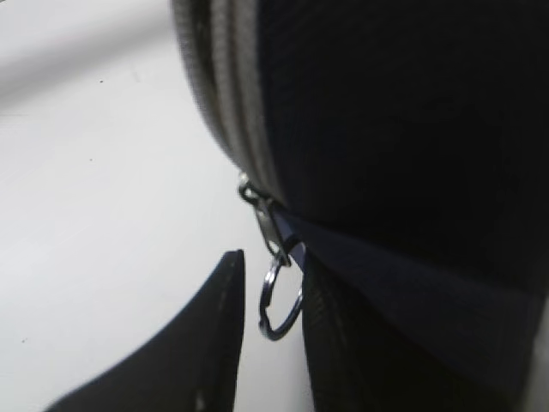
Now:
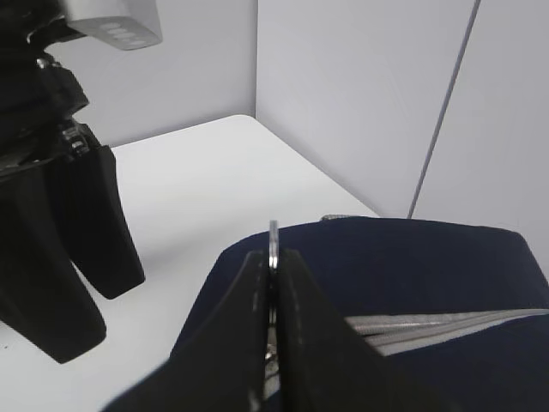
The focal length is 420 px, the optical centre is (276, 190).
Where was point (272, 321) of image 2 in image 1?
on the gripper
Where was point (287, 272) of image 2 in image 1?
on the gripper
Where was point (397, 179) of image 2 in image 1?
out of view
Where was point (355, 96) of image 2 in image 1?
out of view
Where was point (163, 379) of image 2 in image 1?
on the gripper
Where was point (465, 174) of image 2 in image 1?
out of view
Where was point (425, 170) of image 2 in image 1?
out of view
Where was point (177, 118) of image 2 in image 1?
out of view
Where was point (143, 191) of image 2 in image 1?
out of view
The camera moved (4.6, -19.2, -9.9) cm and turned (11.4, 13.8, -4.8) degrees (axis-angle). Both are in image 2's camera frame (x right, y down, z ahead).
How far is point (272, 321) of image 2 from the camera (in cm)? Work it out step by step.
In image 1: it moves with the camera, so can't triangulate
Estimated depth ≈ 10.3 cm
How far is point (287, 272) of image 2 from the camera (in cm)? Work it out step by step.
In image 1: it moves with the camera, so can't triangulate
Estimated depth ≈ 10.1 cm
